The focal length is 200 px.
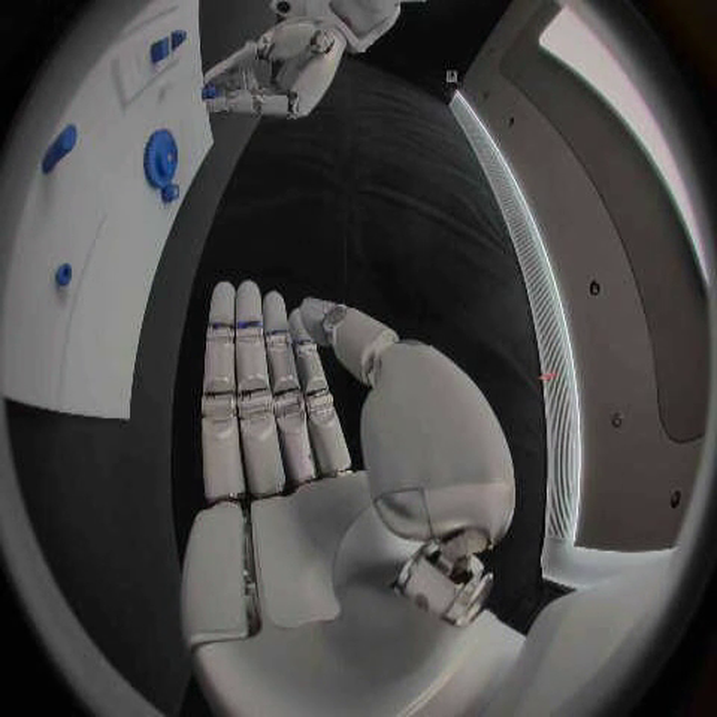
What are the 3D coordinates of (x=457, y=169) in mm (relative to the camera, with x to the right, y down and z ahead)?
(900, -1287, 1286)

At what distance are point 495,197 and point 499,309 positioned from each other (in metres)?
1.143

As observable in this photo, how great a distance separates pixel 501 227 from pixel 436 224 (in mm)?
814

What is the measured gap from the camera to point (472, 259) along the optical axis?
1.017 meters

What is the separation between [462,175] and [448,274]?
1.047 meters

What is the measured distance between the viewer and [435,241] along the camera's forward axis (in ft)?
3.148

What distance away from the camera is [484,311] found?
944mm

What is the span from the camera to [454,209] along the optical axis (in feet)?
3.582

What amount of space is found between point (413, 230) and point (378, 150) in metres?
0.604

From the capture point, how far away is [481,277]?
100.3cm

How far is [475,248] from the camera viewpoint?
1054mm

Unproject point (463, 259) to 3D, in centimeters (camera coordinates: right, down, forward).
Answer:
(63.6, -45.0, 99.2)

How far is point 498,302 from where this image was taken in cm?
99.8

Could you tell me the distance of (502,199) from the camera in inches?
51.37

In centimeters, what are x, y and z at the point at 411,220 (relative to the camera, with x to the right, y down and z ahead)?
(31.5, -58.7, 95.0)

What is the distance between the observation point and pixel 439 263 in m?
0.929

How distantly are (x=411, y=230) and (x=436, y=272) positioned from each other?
0.720ft
